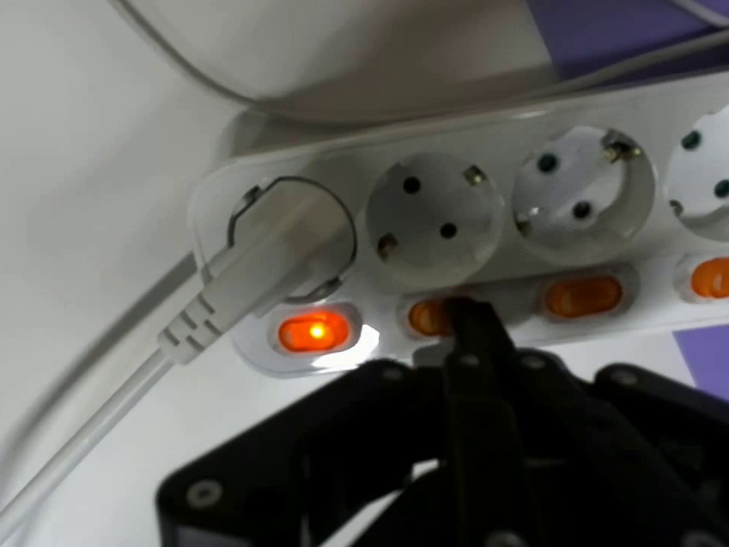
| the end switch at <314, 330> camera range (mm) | 177 |
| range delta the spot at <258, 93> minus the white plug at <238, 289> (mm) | 43 |
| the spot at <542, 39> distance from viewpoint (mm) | 182 |
